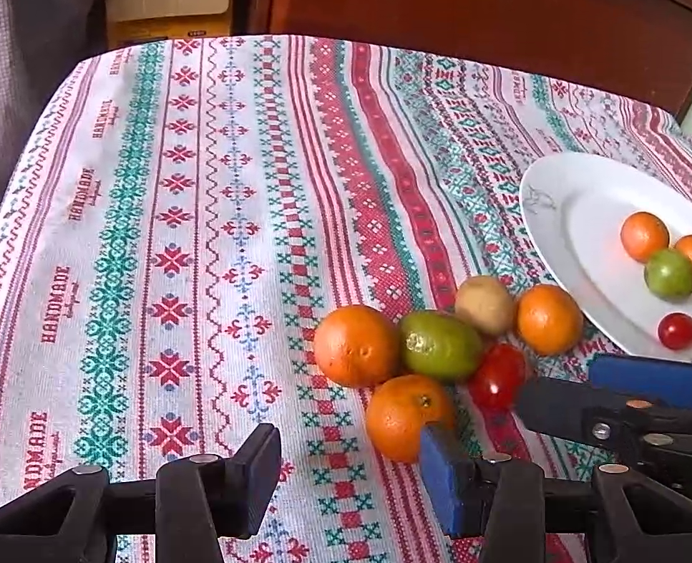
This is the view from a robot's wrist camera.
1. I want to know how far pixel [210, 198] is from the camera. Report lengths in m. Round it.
about 0.26m
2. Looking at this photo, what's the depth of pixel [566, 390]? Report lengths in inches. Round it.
about 6in
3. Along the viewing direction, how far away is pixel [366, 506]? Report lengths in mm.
about 170mm
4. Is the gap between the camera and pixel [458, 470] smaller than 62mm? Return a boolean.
false
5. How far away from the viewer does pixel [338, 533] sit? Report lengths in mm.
about 161mm
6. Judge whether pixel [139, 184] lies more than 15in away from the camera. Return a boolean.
false
